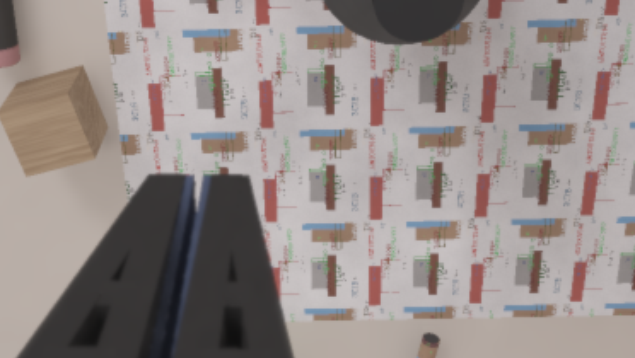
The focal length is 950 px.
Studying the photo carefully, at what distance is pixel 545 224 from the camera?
1.773ft

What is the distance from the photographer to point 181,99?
19.63 inches

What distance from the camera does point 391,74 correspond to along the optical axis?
495mm

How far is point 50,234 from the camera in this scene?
537 millimetres

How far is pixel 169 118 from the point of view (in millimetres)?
504

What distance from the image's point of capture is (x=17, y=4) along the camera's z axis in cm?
47.1
